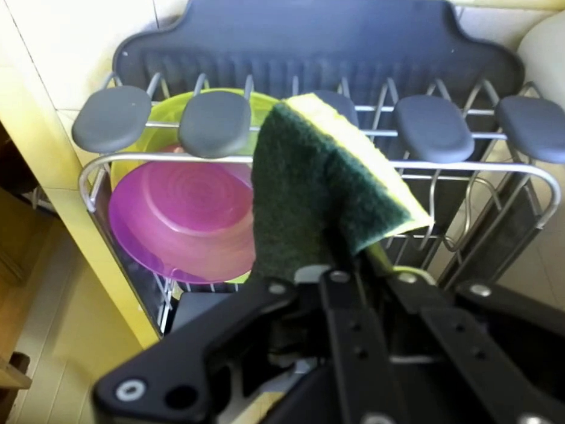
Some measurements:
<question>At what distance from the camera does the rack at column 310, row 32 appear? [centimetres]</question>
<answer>The rack at column 310, row 32 sits about 31.1 centimeters away.</answer>
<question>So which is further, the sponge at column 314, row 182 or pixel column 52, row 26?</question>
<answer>Probably pixel column 52, row 26.</answer>
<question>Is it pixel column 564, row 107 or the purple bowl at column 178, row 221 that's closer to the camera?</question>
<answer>Pixel column 564, row 107 is the nearer one.</answer>
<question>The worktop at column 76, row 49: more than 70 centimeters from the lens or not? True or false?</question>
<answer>False.</answer>
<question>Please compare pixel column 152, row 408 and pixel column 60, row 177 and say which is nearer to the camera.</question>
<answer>It looks like pixel column 152, row 408 is nearer.</answer>
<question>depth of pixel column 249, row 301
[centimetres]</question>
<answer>That's 11.3 centimeters.</answer>
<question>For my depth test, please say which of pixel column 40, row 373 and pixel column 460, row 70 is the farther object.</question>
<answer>Pixel column 40, row 373 lies farther out.</answer>
